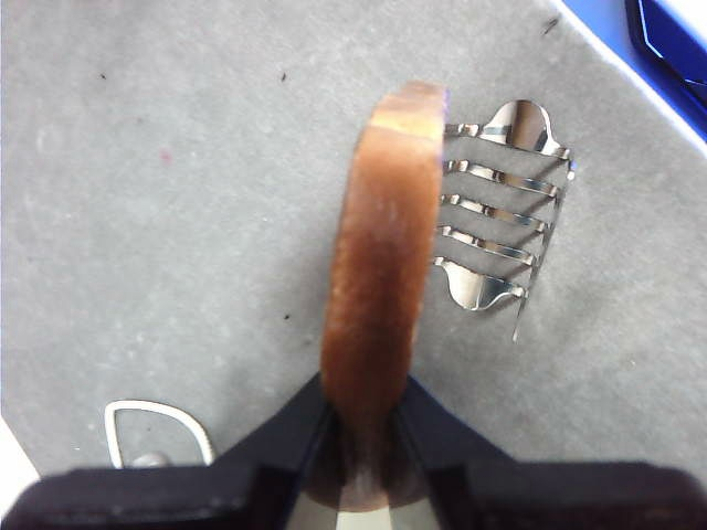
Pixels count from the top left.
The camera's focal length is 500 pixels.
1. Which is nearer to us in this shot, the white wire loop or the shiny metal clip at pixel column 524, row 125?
the shiny metal clip
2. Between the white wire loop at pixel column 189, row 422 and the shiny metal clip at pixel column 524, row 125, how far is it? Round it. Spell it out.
thirty-nine centimetres
